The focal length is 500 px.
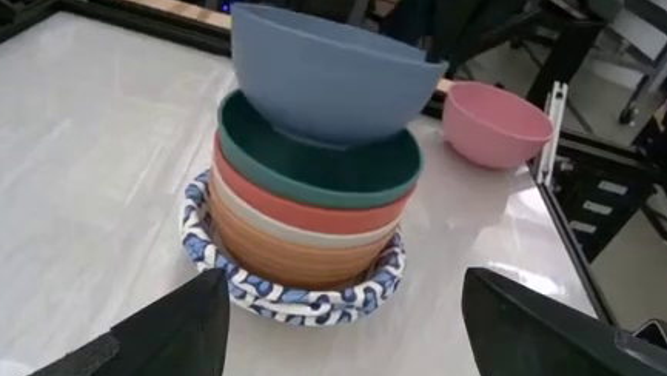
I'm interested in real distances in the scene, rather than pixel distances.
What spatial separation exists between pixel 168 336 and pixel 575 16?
414 mm

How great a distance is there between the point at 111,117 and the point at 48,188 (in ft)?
0.48

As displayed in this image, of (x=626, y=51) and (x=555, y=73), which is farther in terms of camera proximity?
(x=626, y=51)

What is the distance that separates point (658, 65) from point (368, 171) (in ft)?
14.29

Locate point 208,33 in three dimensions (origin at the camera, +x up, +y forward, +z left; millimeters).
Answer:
(250, 803, 203)

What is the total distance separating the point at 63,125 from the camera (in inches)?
20.39

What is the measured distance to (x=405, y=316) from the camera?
0.44m

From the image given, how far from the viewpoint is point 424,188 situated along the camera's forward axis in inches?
24.70

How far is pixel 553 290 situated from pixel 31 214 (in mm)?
507

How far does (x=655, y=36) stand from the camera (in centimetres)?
394.5

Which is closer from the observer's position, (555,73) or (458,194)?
(458,194)

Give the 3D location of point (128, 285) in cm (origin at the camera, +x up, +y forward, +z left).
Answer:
(-7.6, 37.4, 15.9)

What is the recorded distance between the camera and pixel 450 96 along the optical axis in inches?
27.56

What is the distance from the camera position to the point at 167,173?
0.50 m

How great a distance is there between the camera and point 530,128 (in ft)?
2.36

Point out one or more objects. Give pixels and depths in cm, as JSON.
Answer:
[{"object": "dark green bowl", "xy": [319, 168], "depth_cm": 33.3}]

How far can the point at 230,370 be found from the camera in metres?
0.34
